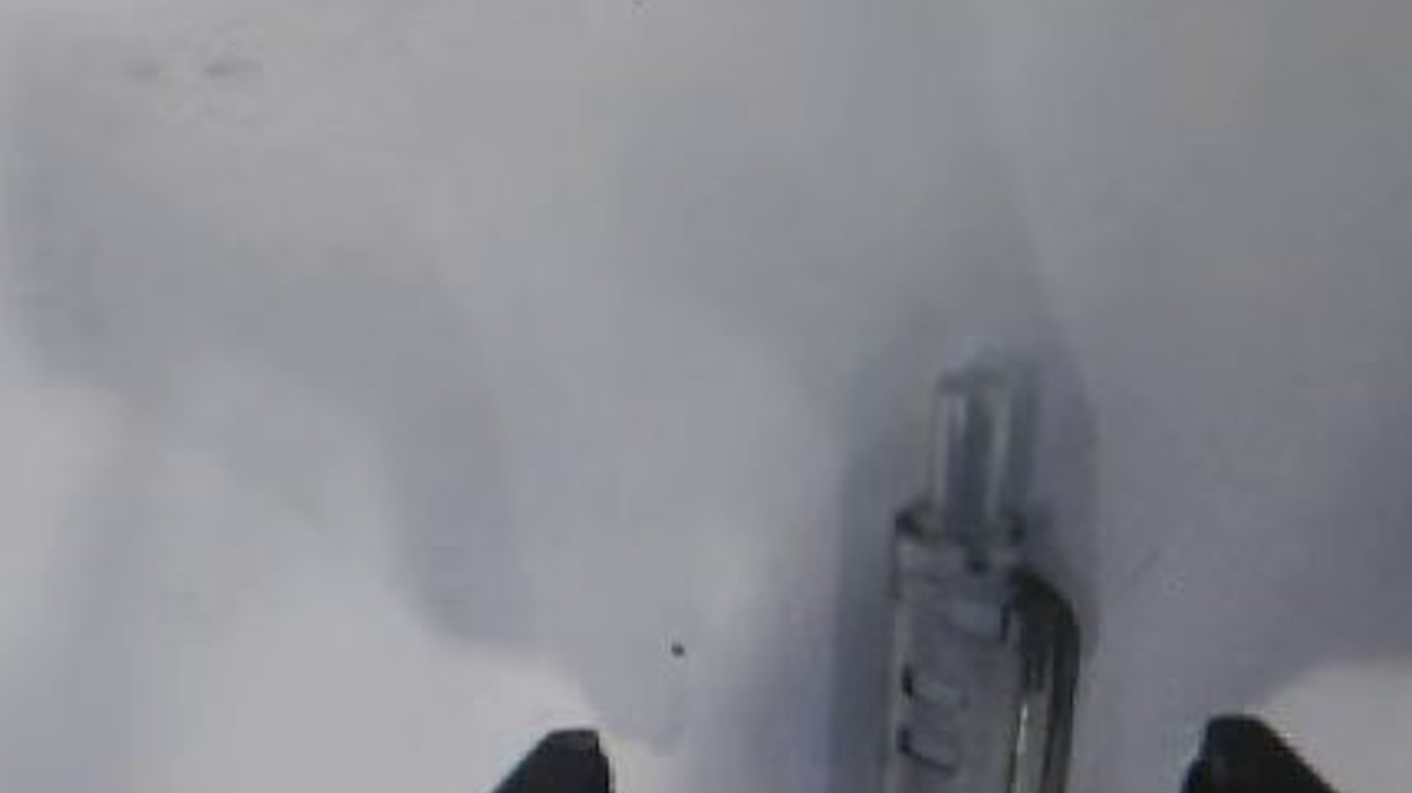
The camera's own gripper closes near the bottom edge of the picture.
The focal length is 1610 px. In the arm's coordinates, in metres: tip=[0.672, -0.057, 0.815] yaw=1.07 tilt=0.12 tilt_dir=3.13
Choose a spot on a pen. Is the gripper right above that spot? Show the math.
Pen: pixel (979, 633)
Where the gripper would land: (888, 721)
Error right in the image ≈ 0.007 m
Error up in the image ≈ 0.007 m
Image right, in the arm's axes = (cos(yaw), sin(yaw)) = (cos(1.07), sin(1.07)) = (0.480, 0.877)
Image up, in the arm's axes = (-sin(yaw), cos(yaw)) = (-0.877, 0.480)
Move = error right × image right + error up × image up = 0.007 × (0.480, 0.877) + 0.007 × (-0.877, 0.480) = (-0.003, 0.009) m
New position = tip + move = (0.672, -0.057) + (-0.003, 0.009) = (0.669, -0.048) m
Length of the move = √((-0.003)² + 0.009²) = 0.009 m
Lined up (within 0.02 m)? 0.009 < 0.02, so yes
